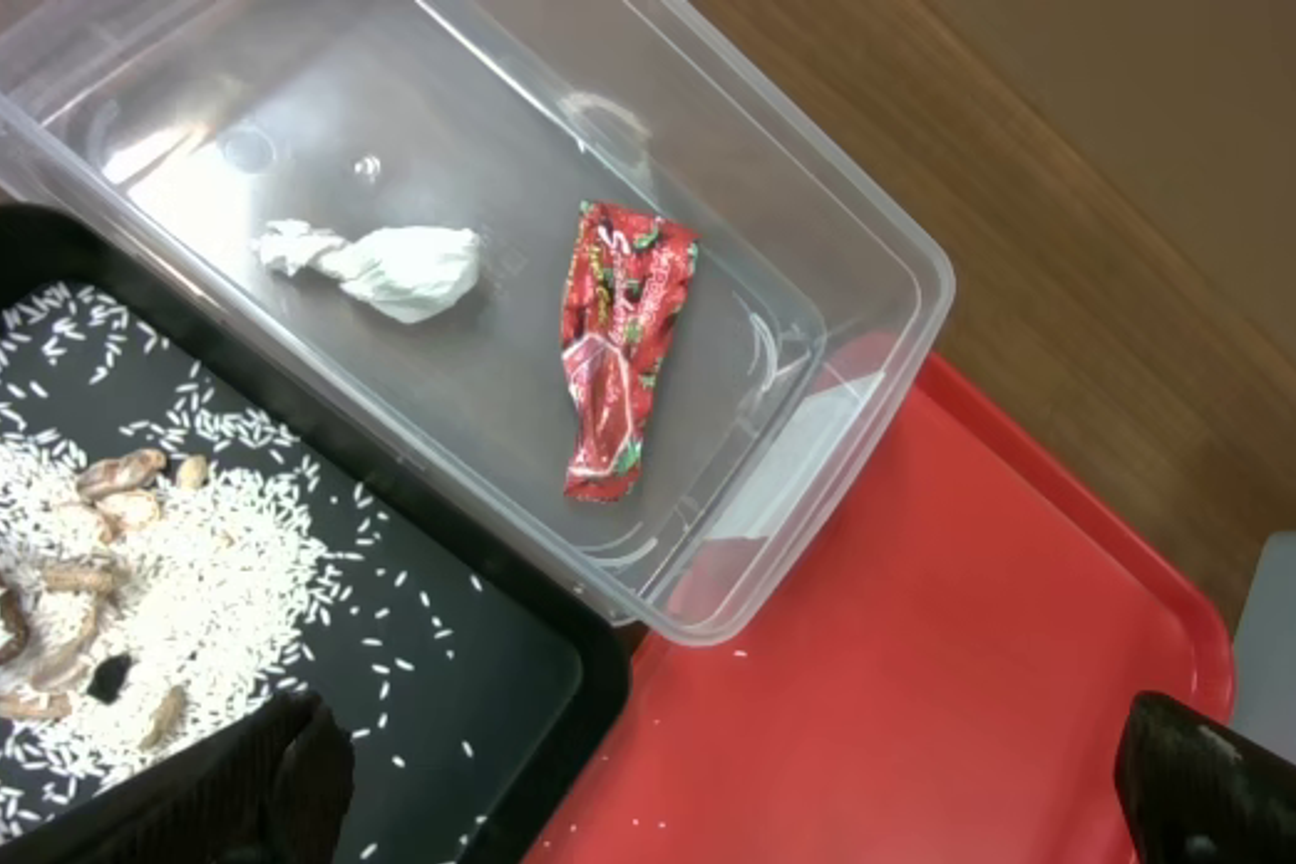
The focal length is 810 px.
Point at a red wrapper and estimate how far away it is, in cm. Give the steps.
Location: (636, 252)
Opposite edges: (562, 345), (659, 364)
Span in the image = √((659 − 562)² + (364 − 345)²) = 99 px
True span ≈ 4.2 cm
Depth = focal length × true span / span in the image = 810 × 4.2 / 99 = 34.4 cm
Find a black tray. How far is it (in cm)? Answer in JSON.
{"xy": [525, 696], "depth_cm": 31.9}
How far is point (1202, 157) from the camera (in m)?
0.520
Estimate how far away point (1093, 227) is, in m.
0.506
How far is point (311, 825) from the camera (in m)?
0.088
